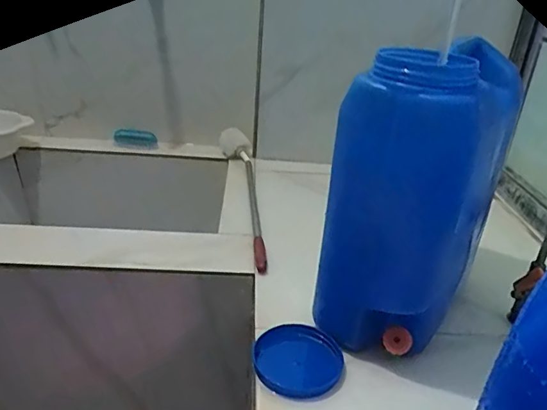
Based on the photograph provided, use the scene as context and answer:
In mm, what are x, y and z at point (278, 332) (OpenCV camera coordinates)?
(7, 186, 696)

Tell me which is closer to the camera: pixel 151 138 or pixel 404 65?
pixel 404 65

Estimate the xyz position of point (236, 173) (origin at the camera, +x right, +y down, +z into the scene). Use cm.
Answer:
(-9.2, -8.0, 119.9)

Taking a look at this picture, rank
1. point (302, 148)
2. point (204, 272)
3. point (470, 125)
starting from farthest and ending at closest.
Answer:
point (302, 148) → point (204, 272) → point (470, 125)

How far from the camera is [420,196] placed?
0.572 m

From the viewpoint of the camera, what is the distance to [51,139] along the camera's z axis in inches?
44.80

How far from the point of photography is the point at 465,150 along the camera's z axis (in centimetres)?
52.8

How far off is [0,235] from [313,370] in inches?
25.00

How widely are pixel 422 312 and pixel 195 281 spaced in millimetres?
396

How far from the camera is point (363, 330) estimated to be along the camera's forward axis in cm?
66.0

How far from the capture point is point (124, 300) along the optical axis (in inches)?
33.41

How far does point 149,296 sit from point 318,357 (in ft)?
1.132

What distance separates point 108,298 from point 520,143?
95.2cm

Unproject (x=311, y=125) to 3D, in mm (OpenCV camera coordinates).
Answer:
(106, -222, 1343)

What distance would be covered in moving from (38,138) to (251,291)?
63.9 cm

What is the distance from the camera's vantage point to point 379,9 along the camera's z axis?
1241 mm

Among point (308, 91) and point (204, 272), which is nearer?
point (204, 272)

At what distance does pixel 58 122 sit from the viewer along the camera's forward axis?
1141mm

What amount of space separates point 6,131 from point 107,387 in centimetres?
57.5

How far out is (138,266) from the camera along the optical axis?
2.695 feet

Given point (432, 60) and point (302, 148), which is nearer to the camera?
point (432, 60)

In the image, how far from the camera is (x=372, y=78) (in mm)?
526

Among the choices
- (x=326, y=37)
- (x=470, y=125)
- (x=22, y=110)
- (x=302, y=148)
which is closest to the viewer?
(x=470, y=125)
